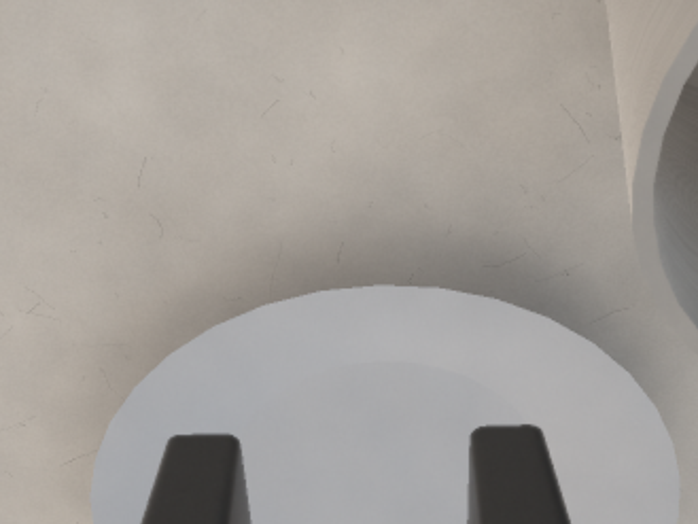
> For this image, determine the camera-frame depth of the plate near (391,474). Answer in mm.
300
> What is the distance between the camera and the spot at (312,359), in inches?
10.7
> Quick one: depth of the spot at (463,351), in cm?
26.8
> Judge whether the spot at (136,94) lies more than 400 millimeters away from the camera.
Nope
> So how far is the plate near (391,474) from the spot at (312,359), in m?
0.049
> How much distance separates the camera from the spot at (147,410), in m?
0.270
